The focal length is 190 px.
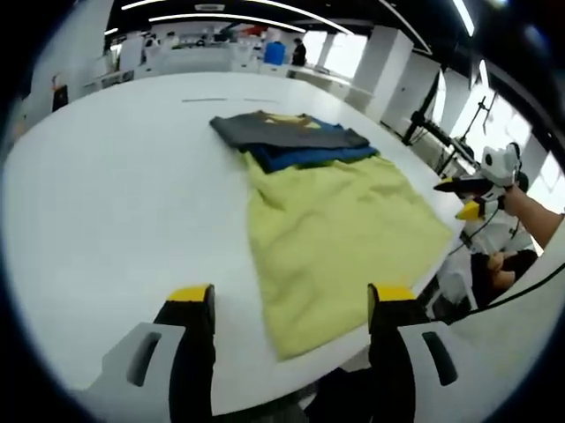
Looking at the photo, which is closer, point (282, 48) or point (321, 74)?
point (282, 48)

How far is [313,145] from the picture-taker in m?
0.301

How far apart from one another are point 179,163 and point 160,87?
569mm

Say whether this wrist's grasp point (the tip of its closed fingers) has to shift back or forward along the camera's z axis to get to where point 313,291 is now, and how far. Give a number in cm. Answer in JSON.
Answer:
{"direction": "forward", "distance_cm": 2.5}

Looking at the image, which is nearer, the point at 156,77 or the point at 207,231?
the point at 207,231

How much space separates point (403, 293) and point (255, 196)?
167 mm

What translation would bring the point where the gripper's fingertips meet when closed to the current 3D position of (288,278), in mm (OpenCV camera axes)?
(1, 9, 26)

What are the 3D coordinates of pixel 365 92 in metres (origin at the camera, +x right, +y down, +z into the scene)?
(1.522, -2.325, 3.007)

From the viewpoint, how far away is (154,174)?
0.189 m

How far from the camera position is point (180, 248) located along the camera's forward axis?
5.61 inches

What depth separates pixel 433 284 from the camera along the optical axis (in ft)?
2.025

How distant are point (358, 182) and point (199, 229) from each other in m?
0.237

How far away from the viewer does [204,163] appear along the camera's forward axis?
0.226 meters

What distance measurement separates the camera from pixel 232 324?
0.376 feet

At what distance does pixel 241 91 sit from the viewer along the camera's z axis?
0.522 meters

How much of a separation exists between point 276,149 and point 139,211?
19.6 cm

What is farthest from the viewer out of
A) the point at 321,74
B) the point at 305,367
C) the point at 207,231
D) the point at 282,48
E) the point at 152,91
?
the point at 321,74

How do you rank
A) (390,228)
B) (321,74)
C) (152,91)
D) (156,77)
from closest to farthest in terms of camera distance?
1. (390,228)
2. (152,91)
3. (156,77)
4. (321,74)

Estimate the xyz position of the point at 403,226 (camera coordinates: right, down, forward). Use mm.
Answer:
(171, 28, 243)

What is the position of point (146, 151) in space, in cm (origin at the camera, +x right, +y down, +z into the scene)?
(-21.9, -8.7, 21.4)

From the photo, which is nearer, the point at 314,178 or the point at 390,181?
the point at 314,178

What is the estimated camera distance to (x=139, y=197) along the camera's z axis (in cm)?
16.1

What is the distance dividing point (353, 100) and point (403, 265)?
4.387m

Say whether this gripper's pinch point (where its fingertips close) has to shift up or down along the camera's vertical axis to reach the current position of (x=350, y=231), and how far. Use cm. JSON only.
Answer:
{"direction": "up", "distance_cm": 2.4}

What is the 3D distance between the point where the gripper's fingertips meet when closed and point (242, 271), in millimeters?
43

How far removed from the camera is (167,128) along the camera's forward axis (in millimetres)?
269

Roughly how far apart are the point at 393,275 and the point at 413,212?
15.6 cm
